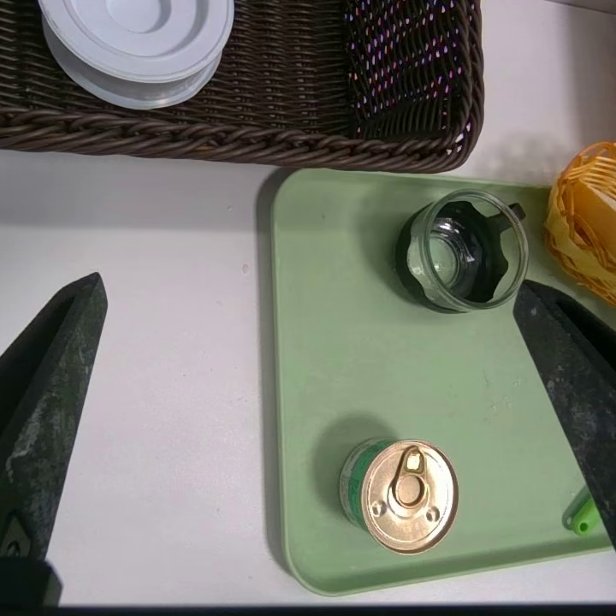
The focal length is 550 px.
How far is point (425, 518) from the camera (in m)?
0.33
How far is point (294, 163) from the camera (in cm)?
26.4
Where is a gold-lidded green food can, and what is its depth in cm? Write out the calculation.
Position in the image: (398, 480)
Edge pixels: (340, 496), (457, 496)
Size in the image = 457 − 340 = 117 px
True size ≈ 7.0 cm
Distance from the camera = focal length × true size ÷ size in the image = 550 × 7.0 ÷ 117 = 32.9 cm
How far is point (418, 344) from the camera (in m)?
0.38
